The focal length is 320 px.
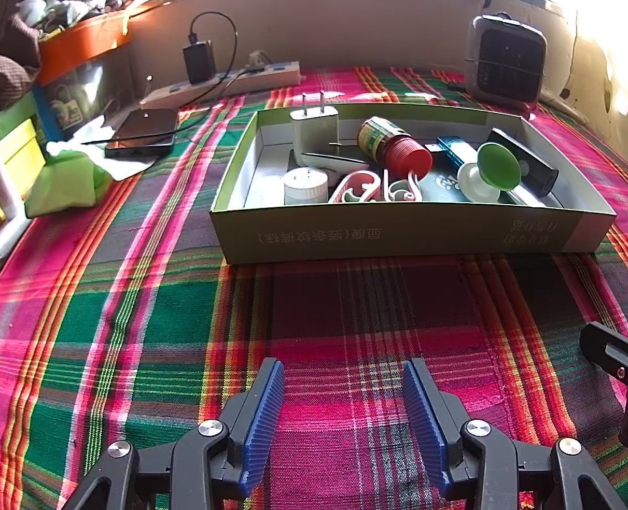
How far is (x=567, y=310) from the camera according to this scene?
131mm

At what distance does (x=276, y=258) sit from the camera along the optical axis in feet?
0.541

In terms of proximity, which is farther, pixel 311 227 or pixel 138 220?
pixel 138 220

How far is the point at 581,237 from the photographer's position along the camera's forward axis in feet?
0.483

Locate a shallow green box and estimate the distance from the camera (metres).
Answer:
(409, 236), 0.153 metres

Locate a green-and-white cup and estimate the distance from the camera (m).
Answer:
(489, 171), 0.164 m

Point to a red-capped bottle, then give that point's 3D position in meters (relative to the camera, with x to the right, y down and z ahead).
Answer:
(394, 146), at (0.051, -0.072, 0.198)

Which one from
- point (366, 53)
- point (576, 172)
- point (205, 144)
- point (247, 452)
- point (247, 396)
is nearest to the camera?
point (247, 452)

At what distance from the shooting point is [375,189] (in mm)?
177

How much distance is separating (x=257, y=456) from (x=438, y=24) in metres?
0.665

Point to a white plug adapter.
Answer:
(314, 127)

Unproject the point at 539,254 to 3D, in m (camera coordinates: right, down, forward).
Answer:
(0.136, -0.004, 0.159)

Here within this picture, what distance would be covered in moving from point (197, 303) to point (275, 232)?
5.4cm

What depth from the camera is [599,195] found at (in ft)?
0.485

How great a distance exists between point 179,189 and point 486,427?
0.820 ft

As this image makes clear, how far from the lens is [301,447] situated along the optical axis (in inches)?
4.06

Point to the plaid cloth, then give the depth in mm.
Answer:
(145, 326), 147 mm

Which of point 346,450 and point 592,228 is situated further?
point 592,228

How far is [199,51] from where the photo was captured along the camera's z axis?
1.280 feet

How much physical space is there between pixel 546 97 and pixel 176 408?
65.1 cm

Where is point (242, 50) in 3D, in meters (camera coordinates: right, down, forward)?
(-0.145, -0.396, 0.516)

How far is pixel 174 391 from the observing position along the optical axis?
0.399 feet
